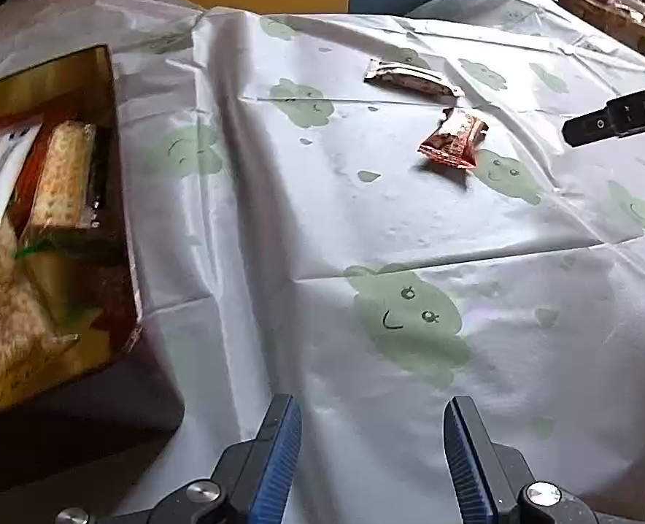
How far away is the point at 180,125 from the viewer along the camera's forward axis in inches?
10.96

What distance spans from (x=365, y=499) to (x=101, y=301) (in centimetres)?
12.6

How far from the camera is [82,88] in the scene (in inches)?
11.06

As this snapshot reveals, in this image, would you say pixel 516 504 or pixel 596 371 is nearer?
pixel 516 504

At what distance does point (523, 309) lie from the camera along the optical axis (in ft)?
0.64

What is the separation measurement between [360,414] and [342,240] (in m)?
0.09

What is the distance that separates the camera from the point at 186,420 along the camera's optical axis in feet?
0.50

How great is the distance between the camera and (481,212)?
245mm

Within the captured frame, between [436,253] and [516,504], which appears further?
[436,253]

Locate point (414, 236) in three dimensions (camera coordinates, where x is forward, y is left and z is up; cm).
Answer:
(22.4, -4.7, 1.3)

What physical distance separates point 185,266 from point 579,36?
0.85 metres

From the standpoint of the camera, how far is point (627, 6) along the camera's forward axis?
0.92m

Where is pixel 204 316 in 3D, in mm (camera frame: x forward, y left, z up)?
(182, 50, -22)

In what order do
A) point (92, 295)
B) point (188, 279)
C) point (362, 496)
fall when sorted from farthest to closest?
1. point (188, 279)
2. point (92, 295)
3. point (362, 496)

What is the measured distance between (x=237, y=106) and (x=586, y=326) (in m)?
0.25

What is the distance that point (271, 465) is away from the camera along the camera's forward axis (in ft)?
0.28

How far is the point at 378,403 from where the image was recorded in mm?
161

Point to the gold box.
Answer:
(111, 130)
